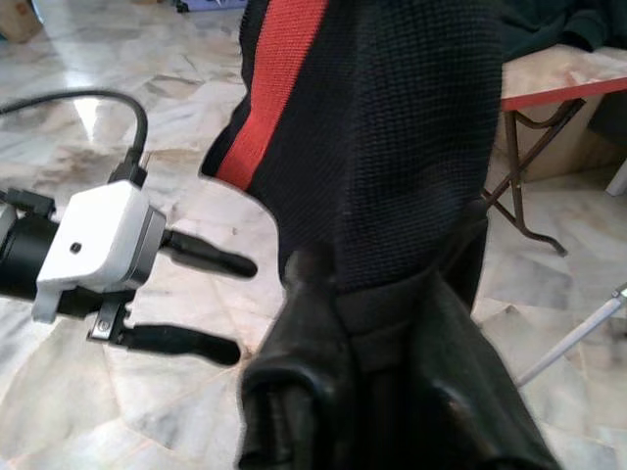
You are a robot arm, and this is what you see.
- In this picture, how far from the camera is the spot at (561,254)? (Unit: cm) Answer in JSON.
- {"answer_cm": 121.0}
- Please verify whether the lens is less than 61 centimeters from the spot at (85,387). Answer in JSON.
- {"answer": false}
- Depth to the spot at (582,307), please. (Unit: cm) Answer in JSON.
- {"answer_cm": 107.1}
- Can you tell how much farther the camera is from the spot at (566,21) than from the spot at (403,169)? (Unit: cm) Answer in JSON.
- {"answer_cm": 47.0}
- Is it the spot at (192,242) or the spot at (310,17) that's closer to the camera? Answer in JSON.
- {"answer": "spot at (310,17)"}
- I'm wondering how far the spot at (403,169) is from the spot at (192,242). (Unit: cm) Answer in JSON.
- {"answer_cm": 20.3}
- Between the spot at (310,17) and the spot at (85,387), what's the distance? (Unit: cm) Answer in JSON.
- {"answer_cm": 111.1}
